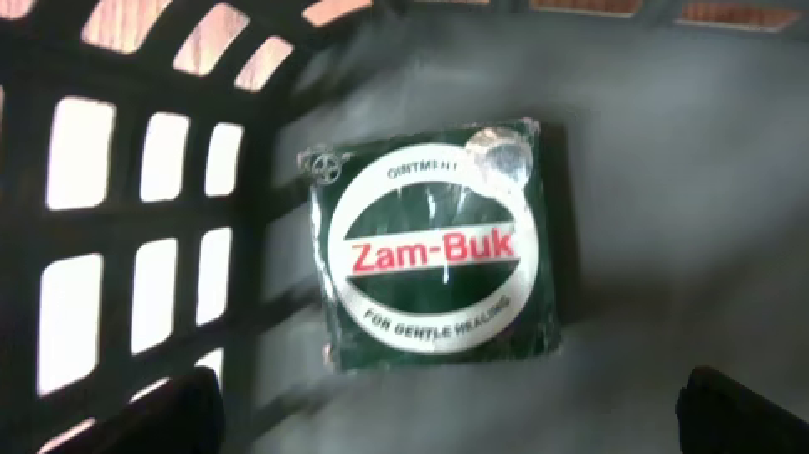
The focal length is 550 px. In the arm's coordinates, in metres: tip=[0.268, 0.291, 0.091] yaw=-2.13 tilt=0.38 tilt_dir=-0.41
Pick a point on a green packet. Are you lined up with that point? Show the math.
Green packet: pixel (427, 200)
Spot straight below the gripper: (452, 319)
Error right in the image ≈ -0.007 m
Error up in the image ≈ 0.032 m
Image right, in the arm's axes = (cos(yaw), sin(yaw)) = (cos(-2.13), sin(-2.13)) = (-0.531, -0.848)
Image up, in the arm's axes = (-sin(yaw), cos(yaw)) = (0.848, -0.531)
Move = error right · image right + error up · image up = -0.007 · (-0.531, -0.848) + 0.032 · (0.848, -0.531) = (0.031, -0.011) m
Target = tip + move = (0.268, 0.291) + (0.031, -0.011) = (0.299, 0.280) m
Distance to move = √(0.031² + (-0.011)²) = 0.033 m
Lined up (within 0.02 m)? 0.033 ≥ 0.02, so no
